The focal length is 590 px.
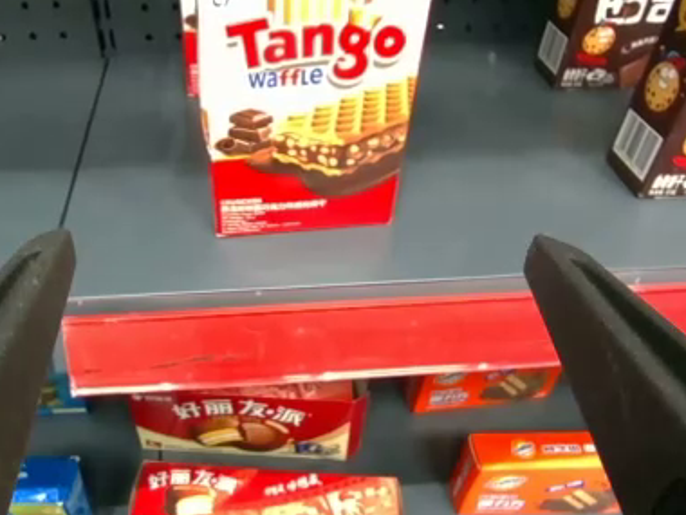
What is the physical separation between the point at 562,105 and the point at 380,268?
0.22 m

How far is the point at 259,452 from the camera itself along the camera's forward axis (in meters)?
0.62

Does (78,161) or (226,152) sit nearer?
(226,152)

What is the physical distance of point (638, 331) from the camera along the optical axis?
0.335 feet

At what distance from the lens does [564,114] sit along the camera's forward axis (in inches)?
16.82

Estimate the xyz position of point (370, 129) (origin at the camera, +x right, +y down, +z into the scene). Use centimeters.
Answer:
(1.2, -6.1, 28.6)

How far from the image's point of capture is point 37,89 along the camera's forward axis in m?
0.41

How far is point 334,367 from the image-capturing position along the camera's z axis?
291 mm

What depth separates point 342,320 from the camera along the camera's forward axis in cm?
28.7

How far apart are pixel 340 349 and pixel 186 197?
0.411 feet

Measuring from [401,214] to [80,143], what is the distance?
8.22 inches

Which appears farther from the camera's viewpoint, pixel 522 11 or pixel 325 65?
pixel 522 11

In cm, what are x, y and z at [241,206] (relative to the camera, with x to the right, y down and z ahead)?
(-5.3, -2.6, 29.8)

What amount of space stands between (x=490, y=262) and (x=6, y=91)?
35.4 cm

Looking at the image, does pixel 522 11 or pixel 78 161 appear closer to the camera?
pixel 78 161

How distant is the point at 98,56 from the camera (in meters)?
0.45

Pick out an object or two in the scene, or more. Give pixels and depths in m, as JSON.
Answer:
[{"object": "wafer box", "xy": [309, 76], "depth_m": 0.263}]

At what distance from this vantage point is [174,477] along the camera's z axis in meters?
0.49
